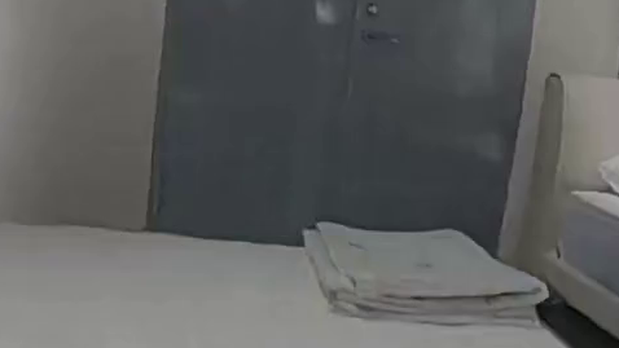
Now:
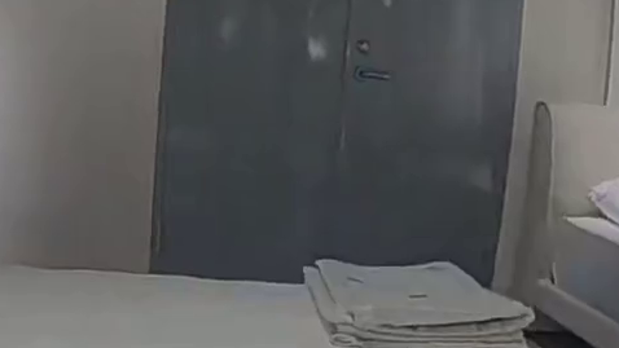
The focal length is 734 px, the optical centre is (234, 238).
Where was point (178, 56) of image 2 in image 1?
[182, 13]
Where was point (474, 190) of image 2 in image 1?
[482, 160]
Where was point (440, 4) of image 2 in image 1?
out of view
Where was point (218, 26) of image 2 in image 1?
out of view
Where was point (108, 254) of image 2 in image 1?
[103, 212]
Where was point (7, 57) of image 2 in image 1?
[7, 11]
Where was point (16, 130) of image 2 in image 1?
[14, 85]
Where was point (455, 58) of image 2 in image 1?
[467, 26]
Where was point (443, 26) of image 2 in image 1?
out of view
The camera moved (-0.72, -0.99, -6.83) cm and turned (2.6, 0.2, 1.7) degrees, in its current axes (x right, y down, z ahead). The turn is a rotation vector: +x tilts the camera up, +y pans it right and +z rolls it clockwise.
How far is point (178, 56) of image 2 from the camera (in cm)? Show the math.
Same point in image 1: (182, 13)
Lens distortion: too large to triangulate
Depth by eye ≈ 276.2 cm
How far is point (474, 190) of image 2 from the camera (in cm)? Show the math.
Same point in image 1: (482, 160)
Lens distortion: too large to triangulate
Depth by eye ≈ 293.7 cm
